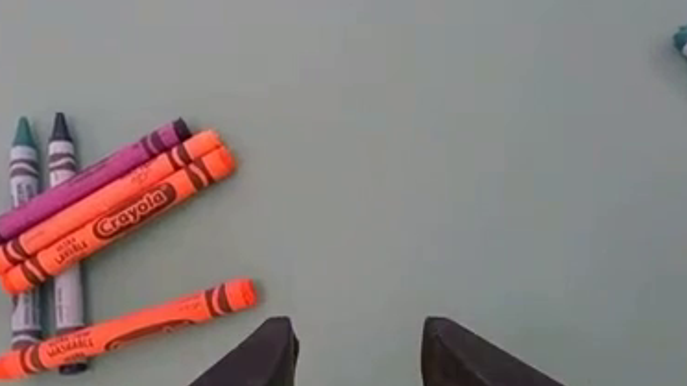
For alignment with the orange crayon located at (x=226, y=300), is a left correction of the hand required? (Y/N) Y
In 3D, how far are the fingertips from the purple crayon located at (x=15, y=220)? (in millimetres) 134
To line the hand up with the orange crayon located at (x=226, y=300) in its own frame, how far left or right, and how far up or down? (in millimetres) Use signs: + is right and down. -33, 20
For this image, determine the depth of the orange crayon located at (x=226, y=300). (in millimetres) 176
